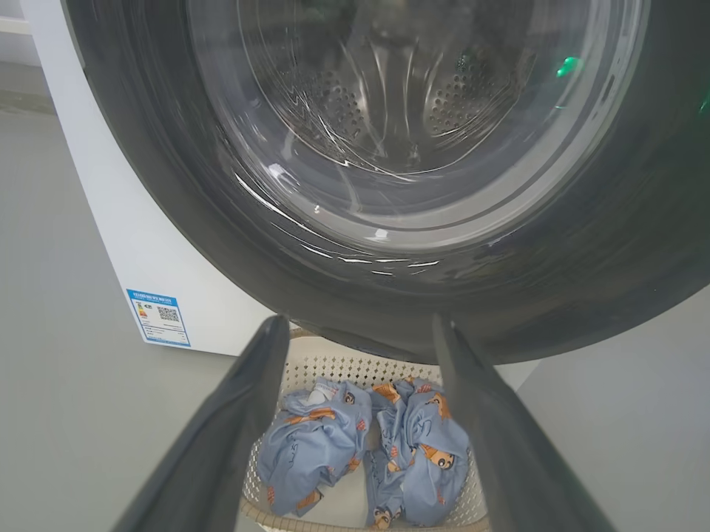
The estimated depth of the spot at pixel 245,105 from the camera is 13.3 inches.
The spot at pixel 335,394 is at a depth of 19.1 inches.
The spot at pixel 487,174 has a depth from the camera of 13.8 inches.
From the viewpoint of this photo, the spot at pixel 211,58 is 12.0 inches away.
Measured from the camera, the spot at pixel 269,140 is 14.2 inches away.
The depth of the spot at pixel 444,445 is 15.9 inches.
From the spot at pixel 444,445 to the spot at pixel 335,394 it is 5.9 inches.
Along the camera's viewing axis, the spot at pixel 406,417 is 17.8 inches out.
